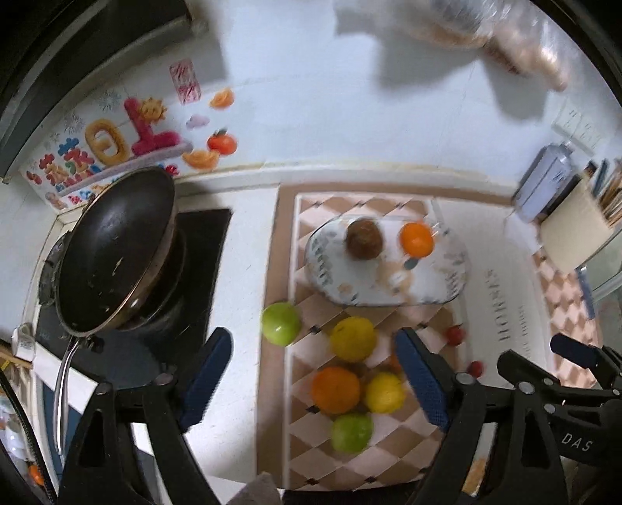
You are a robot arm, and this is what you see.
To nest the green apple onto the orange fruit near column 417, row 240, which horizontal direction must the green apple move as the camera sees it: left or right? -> right
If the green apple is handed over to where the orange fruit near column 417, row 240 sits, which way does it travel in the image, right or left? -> right
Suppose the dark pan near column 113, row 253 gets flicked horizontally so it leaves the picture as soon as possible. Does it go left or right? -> left
